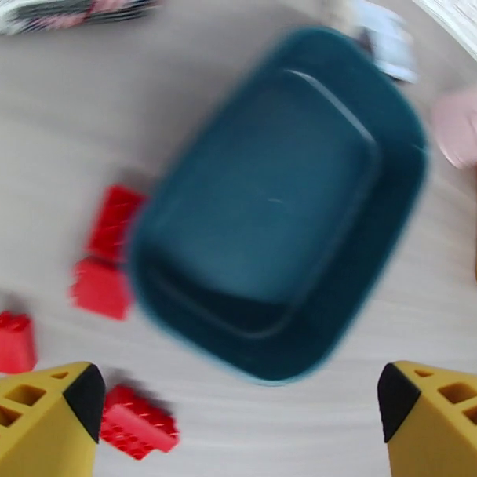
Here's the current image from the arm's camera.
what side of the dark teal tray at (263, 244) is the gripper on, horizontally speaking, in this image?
left

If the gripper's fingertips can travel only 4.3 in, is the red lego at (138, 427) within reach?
no

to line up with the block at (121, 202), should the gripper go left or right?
left

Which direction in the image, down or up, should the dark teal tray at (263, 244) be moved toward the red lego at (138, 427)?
down

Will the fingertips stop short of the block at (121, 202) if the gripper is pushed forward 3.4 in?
yes

